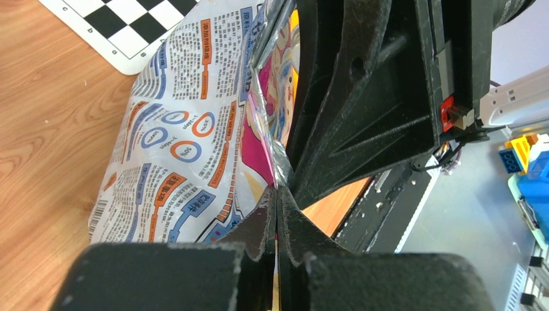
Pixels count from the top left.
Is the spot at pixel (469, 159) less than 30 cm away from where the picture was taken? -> nope
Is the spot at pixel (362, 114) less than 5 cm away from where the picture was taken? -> nope
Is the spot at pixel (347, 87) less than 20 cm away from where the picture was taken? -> yep
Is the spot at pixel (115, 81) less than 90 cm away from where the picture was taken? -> yep
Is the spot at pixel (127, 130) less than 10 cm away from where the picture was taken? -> nope
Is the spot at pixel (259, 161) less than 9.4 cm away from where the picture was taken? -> nope
